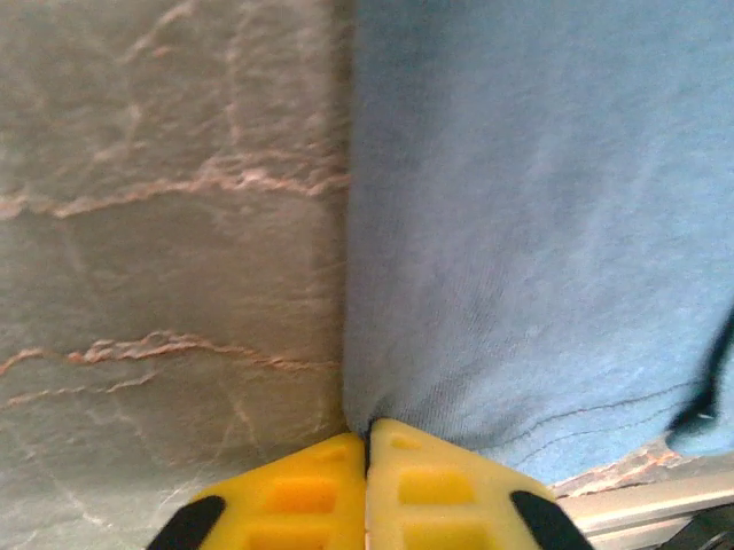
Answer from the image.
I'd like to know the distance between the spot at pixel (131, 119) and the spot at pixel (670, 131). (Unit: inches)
approximately 3.0 inches
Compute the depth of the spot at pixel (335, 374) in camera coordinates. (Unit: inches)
approximately 3.2 inches
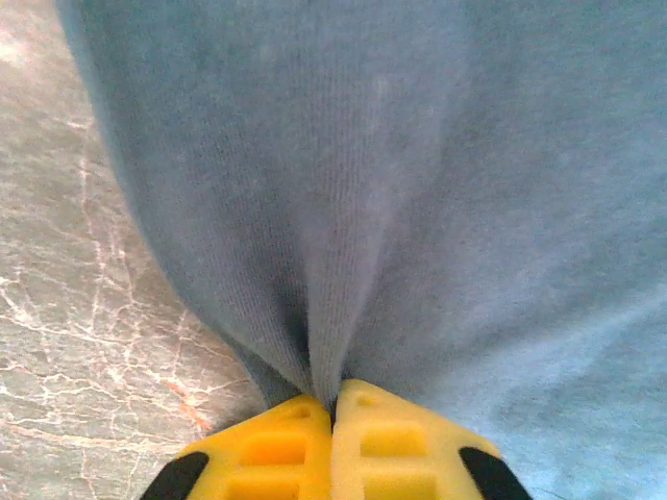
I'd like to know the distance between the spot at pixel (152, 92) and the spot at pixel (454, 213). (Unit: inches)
approximately 2.1 inches
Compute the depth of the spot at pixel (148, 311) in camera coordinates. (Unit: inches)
approximately 3.2 inches
